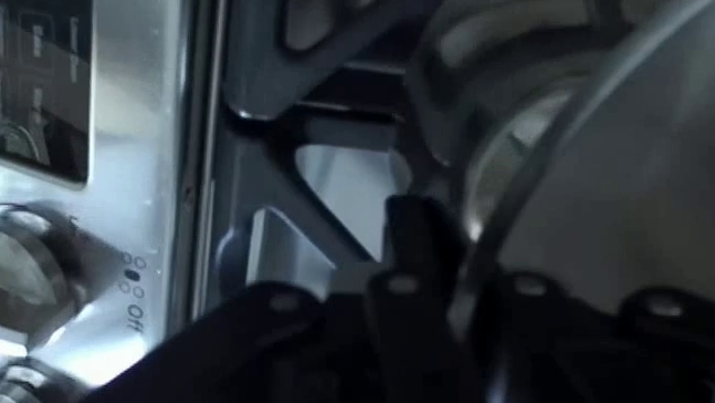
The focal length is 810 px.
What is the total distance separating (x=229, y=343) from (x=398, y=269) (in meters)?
0.037

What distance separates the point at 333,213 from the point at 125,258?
0.077 m

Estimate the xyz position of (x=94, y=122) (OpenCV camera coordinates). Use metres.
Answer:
(-0.089, -0.027, 0.266)

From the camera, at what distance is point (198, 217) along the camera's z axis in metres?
0.276

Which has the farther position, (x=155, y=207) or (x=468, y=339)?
(x=155, y=207)

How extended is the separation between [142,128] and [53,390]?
0.127 metres

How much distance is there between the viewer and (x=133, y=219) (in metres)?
0.279

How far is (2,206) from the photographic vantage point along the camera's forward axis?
0.936 ft

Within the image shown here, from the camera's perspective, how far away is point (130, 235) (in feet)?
0.925

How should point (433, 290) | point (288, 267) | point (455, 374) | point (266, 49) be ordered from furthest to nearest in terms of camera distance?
point (288, 267) > point (266, 49) > point (433, 290) > point (455, 374)

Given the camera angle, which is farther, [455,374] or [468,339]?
[468,339]

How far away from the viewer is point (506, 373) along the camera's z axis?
0.126 meters

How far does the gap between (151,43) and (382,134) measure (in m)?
0.082

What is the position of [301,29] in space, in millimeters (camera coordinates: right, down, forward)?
(-18, -53, 248)

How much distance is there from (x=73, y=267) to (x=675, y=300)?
0.225 meters

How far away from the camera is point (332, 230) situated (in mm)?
257

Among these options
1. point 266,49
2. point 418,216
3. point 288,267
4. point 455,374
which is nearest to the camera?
point 455,374

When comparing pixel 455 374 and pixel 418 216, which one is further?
pixel 418 216

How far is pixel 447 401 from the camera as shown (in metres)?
0.096

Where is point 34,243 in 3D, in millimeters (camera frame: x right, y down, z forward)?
(-115, 15, 279)

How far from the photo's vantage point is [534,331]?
12.0 centimetres

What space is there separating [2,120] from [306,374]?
201mm

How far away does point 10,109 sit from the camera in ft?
0.888
